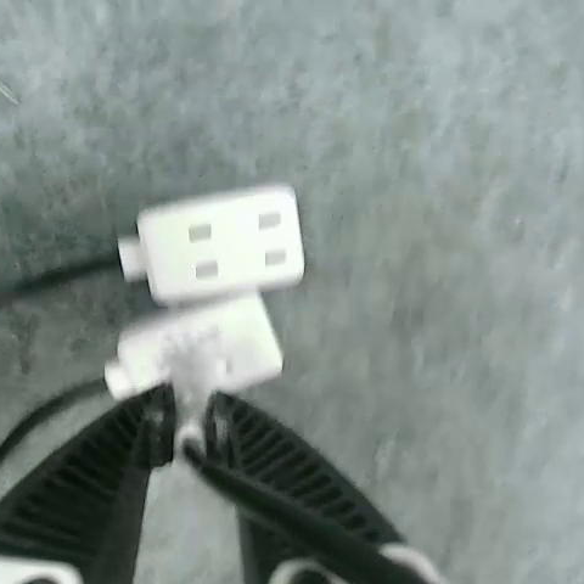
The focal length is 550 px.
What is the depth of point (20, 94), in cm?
16.9
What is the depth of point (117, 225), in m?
0.185
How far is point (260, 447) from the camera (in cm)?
10.4
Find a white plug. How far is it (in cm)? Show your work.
Location: (231, 242)
Edges: (122, 260), (299, 232)
Apparent span = sqrt((299 - 122)^2 + (260 - 232)^2) = 179 px
Real span ≈ 5.8 cm
Depth = focal length * real span / apparent span = 550 * 5.8 / 179 = 17.8 cm
